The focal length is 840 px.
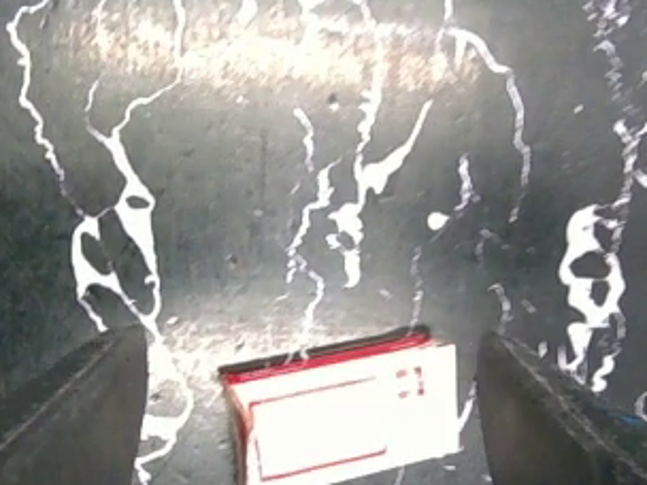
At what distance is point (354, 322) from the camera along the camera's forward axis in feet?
0.898

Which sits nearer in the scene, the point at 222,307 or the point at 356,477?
the point at 222,307

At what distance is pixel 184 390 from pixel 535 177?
13.7 cm

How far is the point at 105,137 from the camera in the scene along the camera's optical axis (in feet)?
0.802

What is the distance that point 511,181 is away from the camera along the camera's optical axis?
0.284 meters

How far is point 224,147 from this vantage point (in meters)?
0.255

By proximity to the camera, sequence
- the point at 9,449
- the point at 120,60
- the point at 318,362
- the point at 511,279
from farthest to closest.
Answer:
the point at 511,279 > the point at 318,362 > the point at 120,60 > the point at 9,449

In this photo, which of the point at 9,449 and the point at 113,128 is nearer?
the point at 9,449

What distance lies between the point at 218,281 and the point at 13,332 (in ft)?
0.203

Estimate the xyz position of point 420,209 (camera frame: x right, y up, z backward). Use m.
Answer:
(0.032, 0.011, -0.275)

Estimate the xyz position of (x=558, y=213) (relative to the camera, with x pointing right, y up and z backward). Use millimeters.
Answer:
(82, 10, -290)

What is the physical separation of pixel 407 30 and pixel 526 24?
0.043 m

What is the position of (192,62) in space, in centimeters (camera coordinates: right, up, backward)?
(-3.9, 5.4, -24.9)

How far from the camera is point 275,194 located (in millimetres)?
261

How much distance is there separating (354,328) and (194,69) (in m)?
0.097

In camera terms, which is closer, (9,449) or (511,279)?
(9,449)

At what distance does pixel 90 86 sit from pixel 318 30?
71mm

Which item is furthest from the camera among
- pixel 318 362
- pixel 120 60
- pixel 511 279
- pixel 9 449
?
pixel 511 279

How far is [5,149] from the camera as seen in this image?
0.237 m

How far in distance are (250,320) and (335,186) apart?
50 millimetres

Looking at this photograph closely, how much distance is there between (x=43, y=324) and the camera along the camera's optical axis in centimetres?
24.6

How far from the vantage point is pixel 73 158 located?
0.796 feet

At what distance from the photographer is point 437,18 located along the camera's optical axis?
0.882 feet
